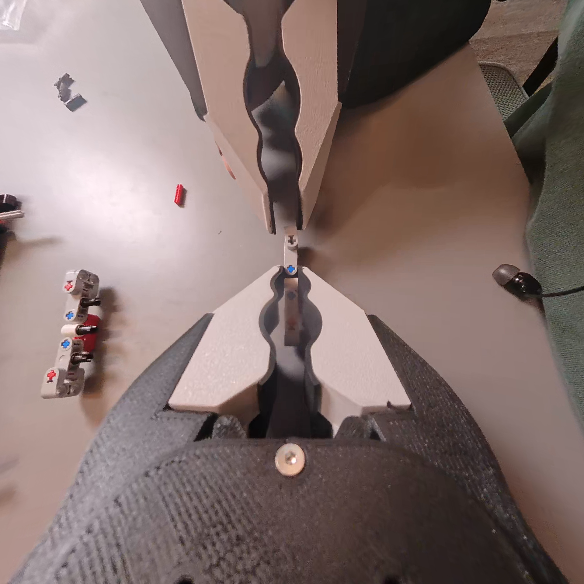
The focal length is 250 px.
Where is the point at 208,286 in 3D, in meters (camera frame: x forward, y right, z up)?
(0.159, -0.054, 0.004)

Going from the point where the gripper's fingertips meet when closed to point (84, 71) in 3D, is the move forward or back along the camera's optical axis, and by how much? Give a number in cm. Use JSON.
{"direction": "forward", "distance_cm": 7.3}

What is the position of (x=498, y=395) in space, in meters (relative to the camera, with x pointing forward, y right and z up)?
(0.132, 0.111, -0.056)

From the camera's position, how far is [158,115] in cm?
20.5

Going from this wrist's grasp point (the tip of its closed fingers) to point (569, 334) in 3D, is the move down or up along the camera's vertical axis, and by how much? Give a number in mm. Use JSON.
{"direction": "down", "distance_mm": 37}

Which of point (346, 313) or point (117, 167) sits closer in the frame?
point (346, 313)

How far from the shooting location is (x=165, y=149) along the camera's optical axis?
194mm

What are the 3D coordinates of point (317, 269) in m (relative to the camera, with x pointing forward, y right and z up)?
(0.159, 0.016, 0.015)

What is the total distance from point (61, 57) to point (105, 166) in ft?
0.490

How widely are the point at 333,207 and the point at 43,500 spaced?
23.5 cm

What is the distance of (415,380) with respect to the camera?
0.071 m

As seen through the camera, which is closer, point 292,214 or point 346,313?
point 346,313

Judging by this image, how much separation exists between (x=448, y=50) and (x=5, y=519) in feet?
1.392

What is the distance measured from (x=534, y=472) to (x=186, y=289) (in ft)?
0.696

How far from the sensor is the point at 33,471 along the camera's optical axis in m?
0.132

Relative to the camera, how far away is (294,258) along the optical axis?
14.4cm

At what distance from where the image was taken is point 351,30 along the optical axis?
11.0 centimetres

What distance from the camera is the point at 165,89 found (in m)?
0.213

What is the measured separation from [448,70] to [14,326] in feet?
1.219

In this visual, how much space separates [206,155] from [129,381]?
16.8 centimetres

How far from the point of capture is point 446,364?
13.8 centimetres

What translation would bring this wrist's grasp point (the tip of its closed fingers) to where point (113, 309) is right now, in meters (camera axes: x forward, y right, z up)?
(0.005, -0.115, -0.026)

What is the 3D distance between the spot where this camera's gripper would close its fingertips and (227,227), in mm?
58

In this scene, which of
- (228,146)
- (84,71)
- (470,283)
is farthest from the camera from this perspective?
(84,71)

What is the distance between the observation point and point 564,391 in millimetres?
130

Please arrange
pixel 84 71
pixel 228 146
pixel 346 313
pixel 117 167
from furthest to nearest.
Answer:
pixel 84 71, pixel 117 167, pixel 228 146, pixel 346 313
